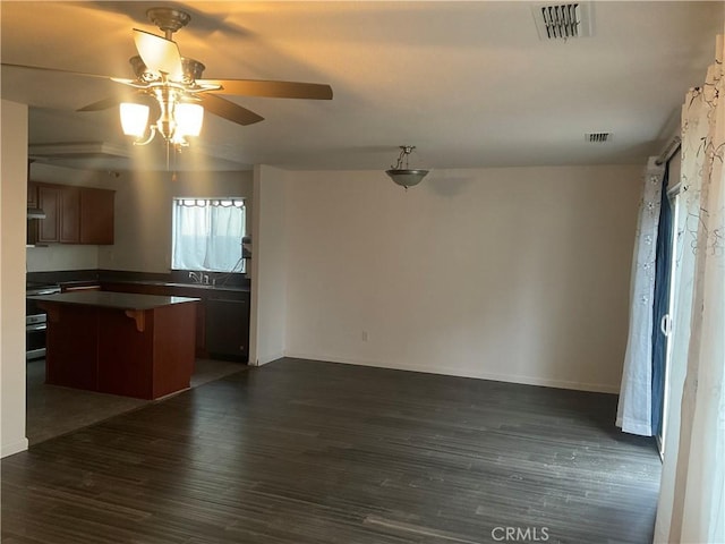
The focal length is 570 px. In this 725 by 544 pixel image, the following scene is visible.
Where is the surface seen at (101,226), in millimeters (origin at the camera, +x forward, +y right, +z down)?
(8211, -3755, -660)

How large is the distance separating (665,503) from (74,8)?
321 centimetres

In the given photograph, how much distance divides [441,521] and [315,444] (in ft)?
4.60

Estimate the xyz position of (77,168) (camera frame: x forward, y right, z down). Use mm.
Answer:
(7945, -3965, -1443)

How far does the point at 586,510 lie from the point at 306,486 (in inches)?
67.5

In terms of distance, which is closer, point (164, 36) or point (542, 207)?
point (164, 36)

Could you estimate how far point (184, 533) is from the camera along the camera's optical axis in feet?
9.97

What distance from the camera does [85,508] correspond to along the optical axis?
3281 mm

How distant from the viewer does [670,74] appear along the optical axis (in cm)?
286

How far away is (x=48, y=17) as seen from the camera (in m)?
2.38

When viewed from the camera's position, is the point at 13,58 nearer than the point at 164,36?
No

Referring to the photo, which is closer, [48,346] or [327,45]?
[327,45]

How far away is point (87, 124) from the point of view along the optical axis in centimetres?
468

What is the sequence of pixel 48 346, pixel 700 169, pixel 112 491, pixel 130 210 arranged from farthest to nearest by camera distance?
1. pixel 130 210
2. pixel 48 346
3. pixel 112 491
4. pixel 700 169

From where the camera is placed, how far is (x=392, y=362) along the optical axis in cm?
711

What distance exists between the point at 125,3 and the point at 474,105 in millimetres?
2144

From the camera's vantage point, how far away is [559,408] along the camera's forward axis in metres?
5.55

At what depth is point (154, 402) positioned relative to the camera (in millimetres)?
5340

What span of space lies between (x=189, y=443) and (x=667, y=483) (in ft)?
10.7

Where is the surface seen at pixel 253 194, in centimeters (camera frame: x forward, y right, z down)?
(709, -136, -96)

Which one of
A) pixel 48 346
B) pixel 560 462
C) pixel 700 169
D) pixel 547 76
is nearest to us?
pixel 700 169

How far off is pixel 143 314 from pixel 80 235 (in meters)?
3.24

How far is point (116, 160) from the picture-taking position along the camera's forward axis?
22.8ft
